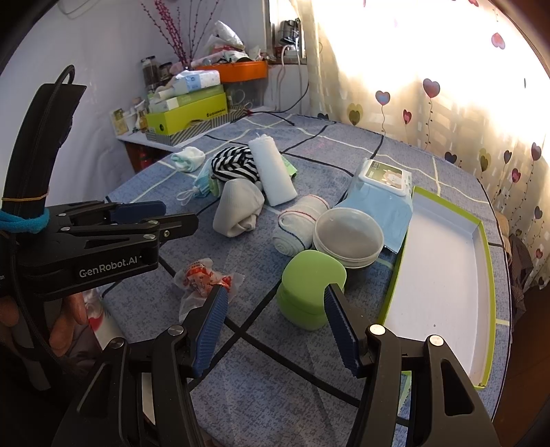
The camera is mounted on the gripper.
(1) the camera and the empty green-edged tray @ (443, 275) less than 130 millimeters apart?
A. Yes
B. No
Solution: B
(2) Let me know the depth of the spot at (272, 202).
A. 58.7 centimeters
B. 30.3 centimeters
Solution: B
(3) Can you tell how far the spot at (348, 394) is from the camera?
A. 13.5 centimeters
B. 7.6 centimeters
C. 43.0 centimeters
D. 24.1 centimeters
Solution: A
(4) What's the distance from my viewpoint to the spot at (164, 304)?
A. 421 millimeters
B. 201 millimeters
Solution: B
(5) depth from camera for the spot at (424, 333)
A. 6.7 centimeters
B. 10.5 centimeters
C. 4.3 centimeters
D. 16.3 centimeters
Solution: D
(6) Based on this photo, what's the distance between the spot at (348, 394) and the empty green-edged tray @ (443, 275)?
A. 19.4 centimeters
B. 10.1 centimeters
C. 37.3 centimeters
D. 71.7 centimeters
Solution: A
